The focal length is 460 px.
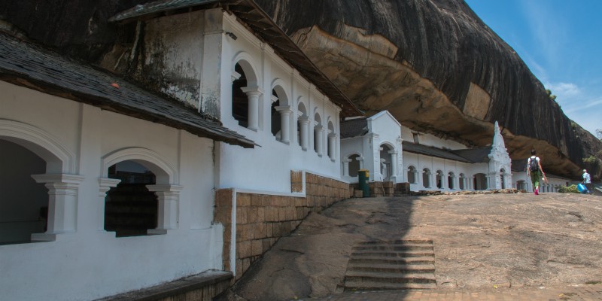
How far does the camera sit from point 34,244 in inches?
193

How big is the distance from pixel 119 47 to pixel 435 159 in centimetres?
2281

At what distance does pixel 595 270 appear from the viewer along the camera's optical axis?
25.2ft

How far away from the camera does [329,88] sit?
13.4 m

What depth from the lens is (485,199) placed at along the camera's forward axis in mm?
12852

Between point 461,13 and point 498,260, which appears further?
point 461,13

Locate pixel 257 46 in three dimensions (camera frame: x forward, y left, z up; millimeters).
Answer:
(9617, 902, 2173)

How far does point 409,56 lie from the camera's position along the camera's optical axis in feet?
71.1

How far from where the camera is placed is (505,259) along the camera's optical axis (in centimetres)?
803

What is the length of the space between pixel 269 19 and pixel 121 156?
153 inches

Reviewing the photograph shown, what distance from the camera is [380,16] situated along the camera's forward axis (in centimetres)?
1928

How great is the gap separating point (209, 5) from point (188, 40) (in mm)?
808

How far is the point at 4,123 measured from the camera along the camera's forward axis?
473 cm

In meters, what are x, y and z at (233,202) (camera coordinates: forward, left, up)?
(7.86, 1.15, -0.89)

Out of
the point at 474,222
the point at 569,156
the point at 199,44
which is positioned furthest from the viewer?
the point at 569,156

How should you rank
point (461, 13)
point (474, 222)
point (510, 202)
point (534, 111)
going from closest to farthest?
point (474, 222)
point (510, 202)
point (461, 13)
point (534, 111)

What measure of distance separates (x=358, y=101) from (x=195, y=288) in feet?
62.8

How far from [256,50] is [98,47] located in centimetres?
302

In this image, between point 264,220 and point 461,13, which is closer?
point 264,220

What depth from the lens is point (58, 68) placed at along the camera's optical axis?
575cm

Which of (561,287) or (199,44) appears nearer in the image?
(561,287)

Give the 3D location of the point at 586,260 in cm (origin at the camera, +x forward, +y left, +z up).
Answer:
(802, -496, -192)

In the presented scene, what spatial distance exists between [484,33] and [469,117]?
5433mm
